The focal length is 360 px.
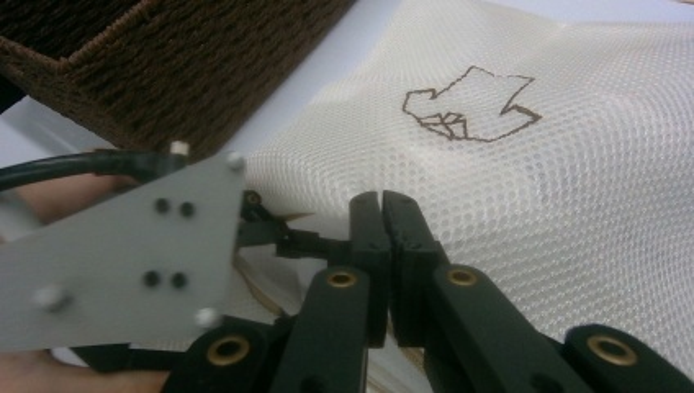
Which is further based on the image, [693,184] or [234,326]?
[693,184]

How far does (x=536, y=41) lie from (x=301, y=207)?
9.40 inches

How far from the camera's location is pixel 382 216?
0.097 m

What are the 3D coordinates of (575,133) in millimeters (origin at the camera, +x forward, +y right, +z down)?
(159, 103, -28)

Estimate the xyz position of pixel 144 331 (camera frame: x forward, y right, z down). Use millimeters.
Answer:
(94, -53, 36)

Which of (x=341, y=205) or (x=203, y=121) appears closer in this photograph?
(x=341, y=205)

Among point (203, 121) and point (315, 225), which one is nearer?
point (315, 225)

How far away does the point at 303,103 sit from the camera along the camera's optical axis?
0.309m

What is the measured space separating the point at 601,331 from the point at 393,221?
4.7cm

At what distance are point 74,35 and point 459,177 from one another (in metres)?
0.454

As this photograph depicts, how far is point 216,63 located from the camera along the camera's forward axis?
26.4cm

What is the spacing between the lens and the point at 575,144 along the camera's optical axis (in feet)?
0.509

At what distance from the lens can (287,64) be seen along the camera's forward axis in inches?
12.75

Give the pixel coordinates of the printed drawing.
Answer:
(468,105)

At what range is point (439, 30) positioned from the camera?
29.8cm

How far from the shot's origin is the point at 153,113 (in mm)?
244

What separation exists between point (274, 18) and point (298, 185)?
18.8 centimetres

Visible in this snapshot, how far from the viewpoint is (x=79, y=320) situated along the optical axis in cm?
8.7
